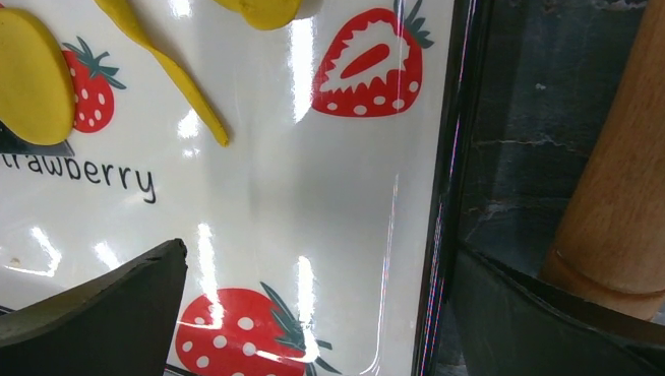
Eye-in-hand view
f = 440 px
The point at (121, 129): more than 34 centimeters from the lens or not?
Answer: no
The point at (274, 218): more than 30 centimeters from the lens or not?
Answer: no
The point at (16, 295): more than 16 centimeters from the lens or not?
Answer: yes
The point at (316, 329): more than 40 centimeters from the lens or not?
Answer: no
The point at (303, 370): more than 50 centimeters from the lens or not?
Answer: no
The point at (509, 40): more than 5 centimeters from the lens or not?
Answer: yes
